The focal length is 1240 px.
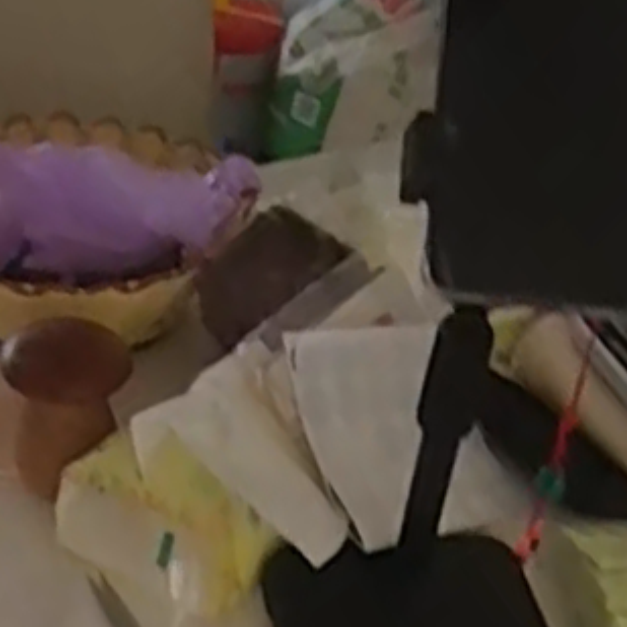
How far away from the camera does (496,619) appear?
1.964 feet

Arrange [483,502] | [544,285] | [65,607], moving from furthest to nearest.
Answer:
[483,502]
[65,607]
[544,285]

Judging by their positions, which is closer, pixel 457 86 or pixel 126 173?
pixel 457 86

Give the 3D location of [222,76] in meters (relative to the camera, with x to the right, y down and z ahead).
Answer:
(-0.104, -0.268, 1.415)

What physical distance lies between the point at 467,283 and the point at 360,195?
44.5 centimetres

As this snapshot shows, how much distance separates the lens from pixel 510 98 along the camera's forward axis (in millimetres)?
410

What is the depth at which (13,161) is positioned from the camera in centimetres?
69.5

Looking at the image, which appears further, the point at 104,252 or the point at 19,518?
the point at 104,252

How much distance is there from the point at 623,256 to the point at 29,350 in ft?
0.985

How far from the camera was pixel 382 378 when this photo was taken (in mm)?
619

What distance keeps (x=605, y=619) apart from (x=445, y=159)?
24.9 cm

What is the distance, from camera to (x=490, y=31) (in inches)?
16.27

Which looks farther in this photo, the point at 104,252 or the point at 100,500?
the point at 104,252

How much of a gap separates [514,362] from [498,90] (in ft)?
1.010

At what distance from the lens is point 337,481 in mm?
574

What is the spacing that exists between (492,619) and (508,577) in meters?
0.023

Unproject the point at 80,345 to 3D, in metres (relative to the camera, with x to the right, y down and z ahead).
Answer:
(-0.109, 0.015, 0.573)

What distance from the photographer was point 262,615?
576mm

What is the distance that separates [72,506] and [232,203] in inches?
8.87

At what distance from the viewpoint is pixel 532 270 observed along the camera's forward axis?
0.397m

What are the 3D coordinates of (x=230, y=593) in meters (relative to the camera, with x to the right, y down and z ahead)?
(-0.038, 0.128, 0.558)

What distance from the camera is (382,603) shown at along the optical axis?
1.947 ft

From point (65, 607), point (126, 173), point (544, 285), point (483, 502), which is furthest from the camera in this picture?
point (126, 173)
